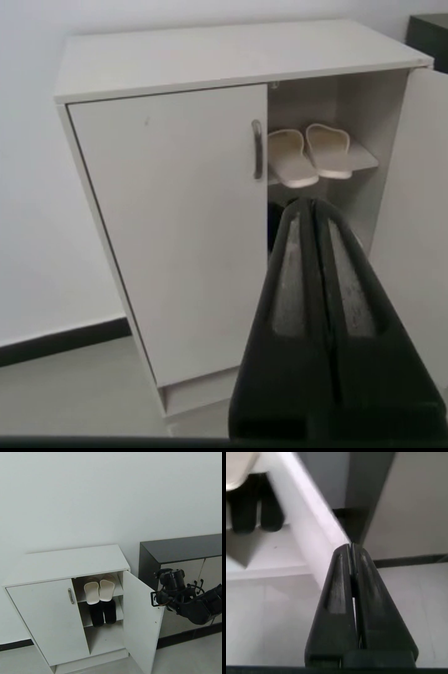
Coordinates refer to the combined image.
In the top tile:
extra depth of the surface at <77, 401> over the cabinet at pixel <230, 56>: 46 centimeters
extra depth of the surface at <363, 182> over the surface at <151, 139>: 28 centimeters
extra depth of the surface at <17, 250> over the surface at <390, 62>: 40 centimeters
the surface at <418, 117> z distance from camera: 63 centimeters
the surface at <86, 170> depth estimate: 55 centimeters
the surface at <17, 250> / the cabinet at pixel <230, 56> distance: 67 centimeters
